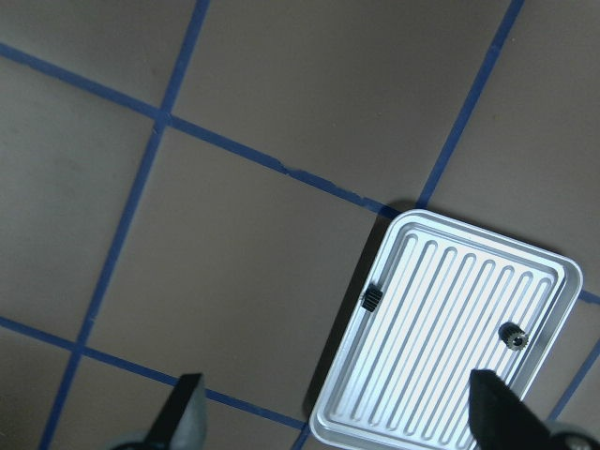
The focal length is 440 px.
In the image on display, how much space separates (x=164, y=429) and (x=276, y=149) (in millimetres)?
296

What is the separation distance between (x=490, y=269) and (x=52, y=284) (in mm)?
414

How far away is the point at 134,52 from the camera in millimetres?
359

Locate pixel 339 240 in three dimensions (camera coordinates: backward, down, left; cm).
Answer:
(-40.5, 1.4, -3.5)

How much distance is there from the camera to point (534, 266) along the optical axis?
41.7 centimetres

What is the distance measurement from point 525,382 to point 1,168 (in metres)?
0.537

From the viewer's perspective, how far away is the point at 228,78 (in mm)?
366

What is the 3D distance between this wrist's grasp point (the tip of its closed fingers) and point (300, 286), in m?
0.256

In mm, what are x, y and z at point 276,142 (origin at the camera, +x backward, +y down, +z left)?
(-381, -73, 23)

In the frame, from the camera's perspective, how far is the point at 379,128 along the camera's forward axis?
0.381 m

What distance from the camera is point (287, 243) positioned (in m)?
0.404

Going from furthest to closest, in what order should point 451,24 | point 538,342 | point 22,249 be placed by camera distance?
point 538,342 > point 22,249 > point 451,24

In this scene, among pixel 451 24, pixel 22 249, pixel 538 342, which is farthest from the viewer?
pixel 538 342

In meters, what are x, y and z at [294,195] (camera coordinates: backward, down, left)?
(-0.393, -0.027, 0.006)

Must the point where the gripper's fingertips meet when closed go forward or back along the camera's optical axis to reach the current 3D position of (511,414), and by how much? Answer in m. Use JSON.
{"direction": "back", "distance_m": 0.044}

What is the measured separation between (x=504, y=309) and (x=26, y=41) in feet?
1.605

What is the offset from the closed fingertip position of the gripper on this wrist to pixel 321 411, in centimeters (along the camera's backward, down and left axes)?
(-28.7, 13.3, -0.8)

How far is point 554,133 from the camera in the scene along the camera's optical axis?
0.388 metres

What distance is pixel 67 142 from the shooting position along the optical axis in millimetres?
375

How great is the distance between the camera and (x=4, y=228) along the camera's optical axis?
39.2 centimetres

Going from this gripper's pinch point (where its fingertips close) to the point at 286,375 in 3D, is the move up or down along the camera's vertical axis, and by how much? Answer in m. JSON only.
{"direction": "down", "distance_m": 0.094}

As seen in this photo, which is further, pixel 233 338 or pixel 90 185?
pixel 233 338

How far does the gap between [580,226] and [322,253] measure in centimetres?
24.5

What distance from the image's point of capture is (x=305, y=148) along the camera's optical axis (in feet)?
1.258

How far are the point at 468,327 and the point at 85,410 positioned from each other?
0.393 m

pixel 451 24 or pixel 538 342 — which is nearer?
pixel 451 24
